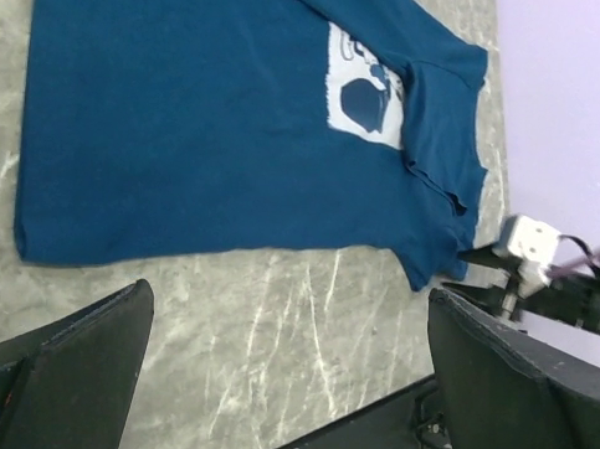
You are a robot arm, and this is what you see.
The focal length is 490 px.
Between the spot at 199,118 and the spot at 175,211, how far is it in cm? Answer in a sentence. -> The distance is about 7.1 centimeters.
Between the spot at 427,192 and the spot at 585,65, how far is it in cm? Answer in a sentence. -> The distance is about 41.4 centimeters.
Between the spot at 365,97 and the spot at 444,431, how far is it in cm? Answer in a sentence. -> The distance is about 39.5 centimeters.
